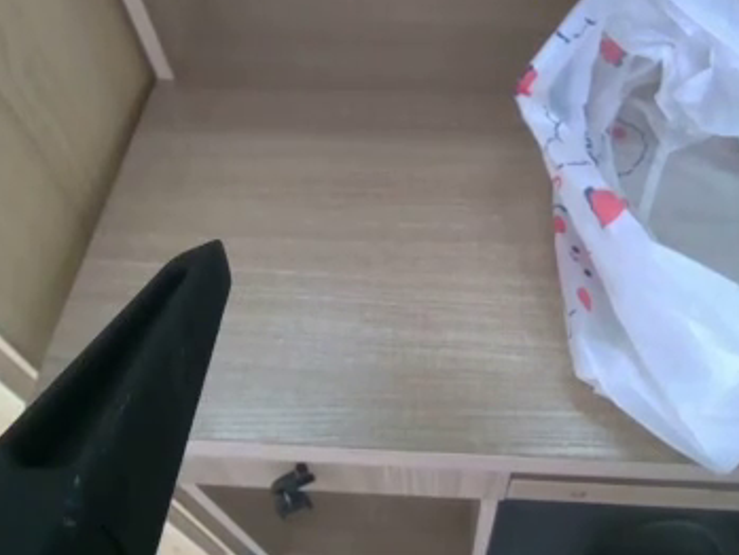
Find the distance between the spot at (x=452, y=323) and the camera. Use millimetres.
~474 mm
Which of the spot at (x=545, y=448) and the spot at (x=634, y=164) is at the greater distance from the camera?
the spot at (x=634, y=164)
Work out how far the spot at (x=229, y=22) is from the camera's viewpoint. Use millimetres.
~673 mm
